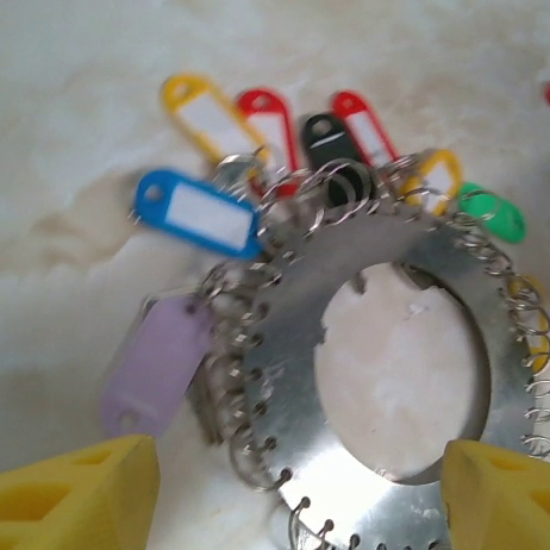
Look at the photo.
The blue tag at column 181, row 205 lies roughly 0.100 m from the fingertips.
In the comparison of the lilac tag at column 160, row 357 and the yellow tag at column 441, row 173, the gripper's nearest is the lilac tag.
In the gripper frame, the vertical correction needed to align with the red tag at column 350, row 107 is 0.053 m up.
To line up with the red tag at column 350, row 107, the gripper must shift right.
The camera sees the red tag at column 350, row 107 at a depth of 0.215 m.
